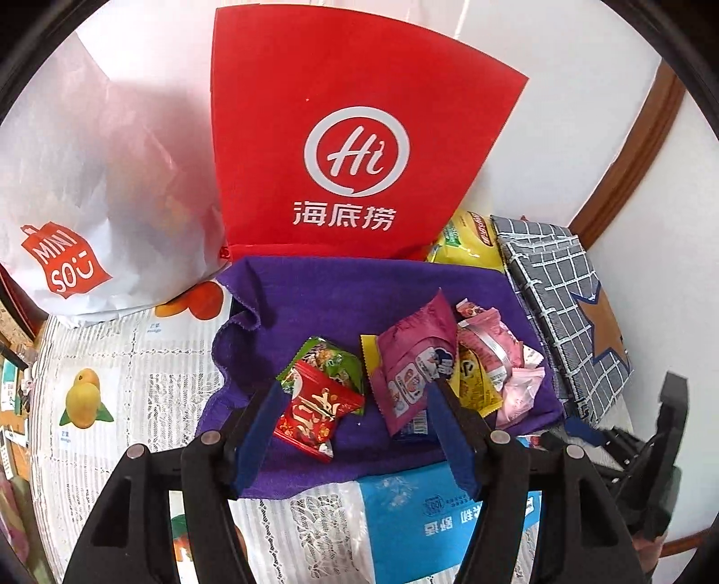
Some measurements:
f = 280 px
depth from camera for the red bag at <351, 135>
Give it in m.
The red bag at <351, 135> sits about 0.180 m away.
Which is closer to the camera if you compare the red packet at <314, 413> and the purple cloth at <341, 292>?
That would be the red packet.
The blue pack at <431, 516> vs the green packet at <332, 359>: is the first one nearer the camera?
yes
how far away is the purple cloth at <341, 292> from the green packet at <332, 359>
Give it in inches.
I get 4.3 in.
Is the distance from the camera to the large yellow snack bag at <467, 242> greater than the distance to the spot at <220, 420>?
yes
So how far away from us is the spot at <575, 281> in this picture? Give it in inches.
14.8 in.
